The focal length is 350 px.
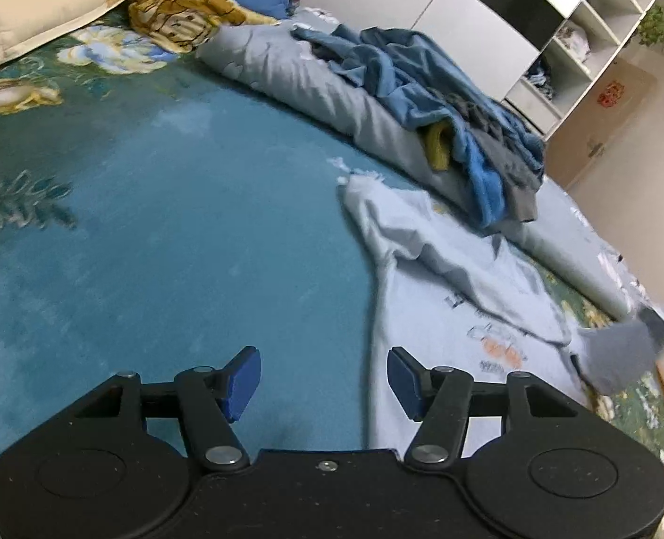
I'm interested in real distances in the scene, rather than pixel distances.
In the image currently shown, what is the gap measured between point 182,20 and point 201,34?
0.142 ft

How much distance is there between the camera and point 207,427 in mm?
67

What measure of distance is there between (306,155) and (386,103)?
170 millimetres

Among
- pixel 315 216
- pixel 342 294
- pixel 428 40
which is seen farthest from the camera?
pixel 428 40

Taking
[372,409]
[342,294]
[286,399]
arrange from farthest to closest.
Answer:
[342,294]
[372,409]
[286,399]

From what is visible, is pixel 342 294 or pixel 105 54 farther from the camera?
pixel 105 54

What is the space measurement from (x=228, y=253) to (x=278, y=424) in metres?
0.12

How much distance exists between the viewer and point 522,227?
54.8 centimetres

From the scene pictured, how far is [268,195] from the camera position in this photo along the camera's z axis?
311 millimetres

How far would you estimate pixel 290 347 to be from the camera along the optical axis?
0.708 ft

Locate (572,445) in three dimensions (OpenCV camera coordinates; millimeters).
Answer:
(50, 37, 54)

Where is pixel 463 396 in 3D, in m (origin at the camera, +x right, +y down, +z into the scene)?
(0.035, 0.034, 0.085)

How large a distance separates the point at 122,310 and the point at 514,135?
645 mm

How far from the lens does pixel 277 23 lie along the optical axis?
1.709 ft

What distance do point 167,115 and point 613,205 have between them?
310.5 centimetres

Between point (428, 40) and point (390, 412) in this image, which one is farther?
point (428, 40)

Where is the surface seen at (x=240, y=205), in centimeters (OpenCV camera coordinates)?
(-7.5, -5.2, 28.1)

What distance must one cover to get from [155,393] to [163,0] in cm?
62.1

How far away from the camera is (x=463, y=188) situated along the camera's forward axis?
0.51 m

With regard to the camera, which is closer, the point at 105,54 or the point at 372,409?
the point at 372,409

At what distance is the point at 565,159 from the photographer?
2737mm

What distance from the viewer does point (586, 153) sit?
2509 mm

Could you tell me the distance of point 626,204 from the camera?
203.2 cm
